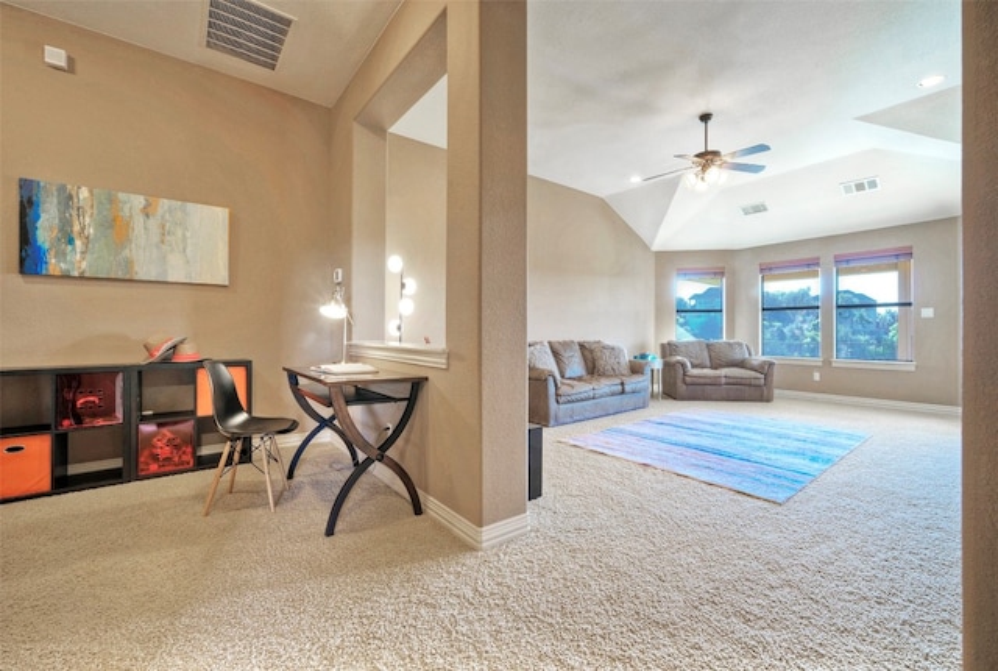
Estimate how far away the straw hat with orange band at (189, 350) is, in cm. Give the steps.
Opposite edges: (171, 357), (204, 357)
Real span ≈ 22.8 cm
Span in the image = 204 - 171 = 33 px
Focal length ≈ 420 px
Distance from the camera = focal length * real span / span in the image = 420 * 22.8 / 33 = 290.2 cm
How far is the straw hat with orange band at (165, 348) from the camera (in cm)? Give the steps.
Opposite edges: (144, 348), (187, 339)
Real span ≈ 30.1 cm
Span in the image = sqrt((187 - 144)^2 + (348 - 339)^2) = 44 px
Distance from the camera = focal length * real span / span in the image = 420 * 30.1 / 44 = 287.3 cm
